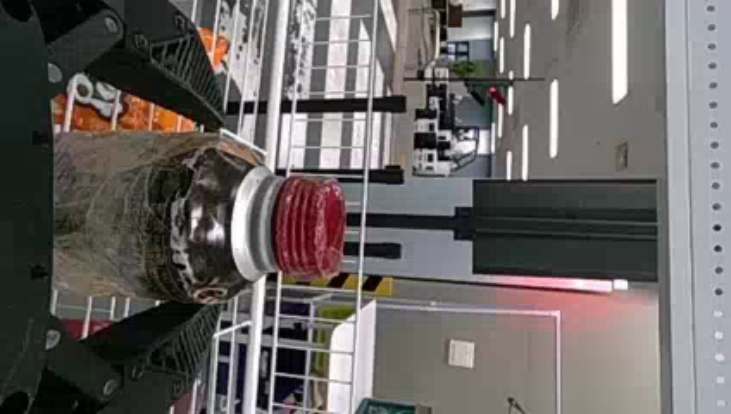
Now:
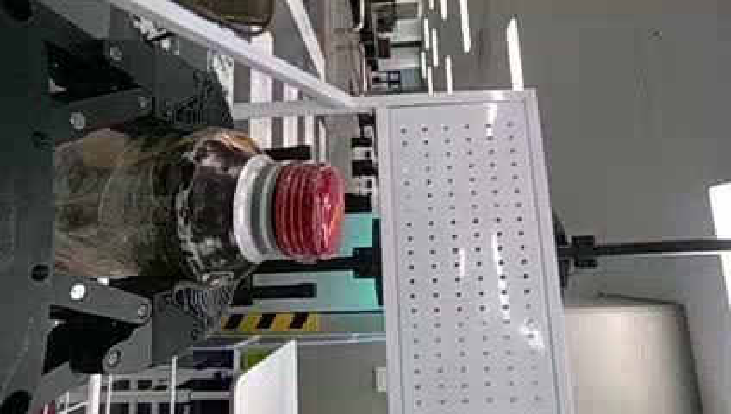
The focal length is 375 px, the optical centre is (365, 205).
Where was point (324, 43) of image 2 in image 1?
[398, 7]
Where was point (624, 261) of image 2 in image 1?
out of view
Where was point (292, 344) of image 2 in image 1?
[372, 304]
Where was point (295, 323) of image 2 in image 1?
[369, 285]
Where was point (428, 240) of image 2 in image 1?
out of view
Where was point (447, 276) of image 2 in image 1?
out of view
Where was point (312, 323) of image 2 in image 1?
[386, 287]
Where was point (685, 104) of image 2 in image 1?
out of view
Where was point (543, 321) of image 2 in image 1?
out of view
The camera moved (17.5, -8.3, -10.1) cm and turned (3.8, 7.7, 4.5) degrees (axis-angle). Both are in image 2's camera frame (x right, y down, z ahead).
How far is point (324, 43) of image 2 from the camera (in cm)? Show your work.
Same point in image 1: (398, 7)
Lens distortion: small
With the camera's turn undone = (398, 7) rotated by (-3.8, -7.7, -4.5) degrees = (333, 38)
Disparity in x = 333 − 324 = 9 px, too small to triangulate
Depth by eye ≈ 664.6 cm
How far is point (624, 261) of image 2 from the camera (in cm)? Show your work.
Same point in image 1: out of view, so can't triangulate
Depth by eye ≈ 232.9 cm
